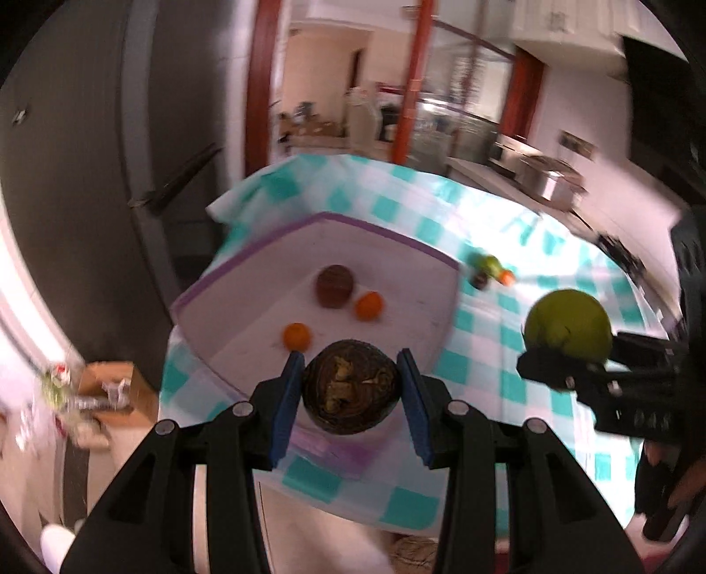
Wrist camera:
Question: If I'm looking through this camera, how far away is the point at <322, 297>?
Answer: 40.9 cm

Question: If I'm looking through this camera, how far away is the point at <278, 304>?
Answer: 42.2 cm

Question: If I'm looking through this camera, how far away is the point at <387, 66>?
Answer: 367.5 cm

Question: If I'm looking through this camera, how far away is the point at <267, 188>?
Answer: 38.3 cm

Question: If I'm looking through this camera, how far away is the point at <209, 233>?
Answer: 85.9 cm

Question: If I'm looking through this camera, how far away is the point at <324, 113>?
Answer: 449.3 cm

